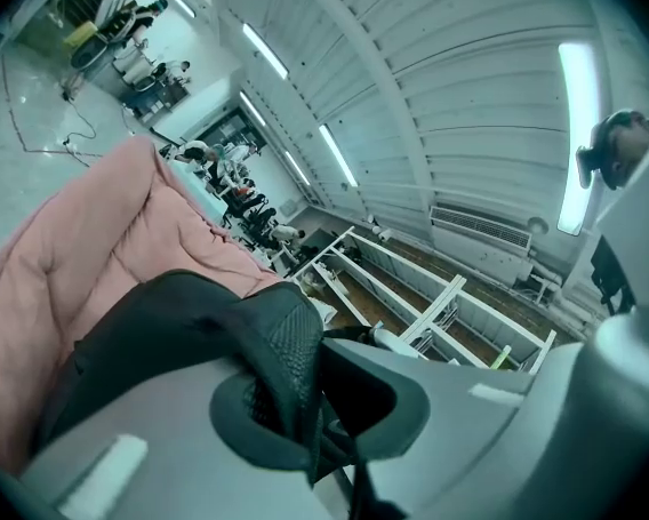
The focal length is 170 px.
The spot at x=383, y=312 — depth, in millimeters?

2378 mm

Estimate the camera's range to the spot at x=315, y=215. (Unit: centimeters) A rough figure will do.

489 cm

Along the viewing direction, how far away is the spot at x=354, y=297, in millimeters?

2815 mm

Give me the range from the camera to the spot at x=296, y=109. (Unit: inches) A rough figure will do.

118 in

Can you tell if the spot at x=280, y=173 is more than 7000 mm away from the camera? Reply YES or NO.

NO

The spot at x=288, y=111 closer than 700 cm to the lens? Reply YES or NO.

YES

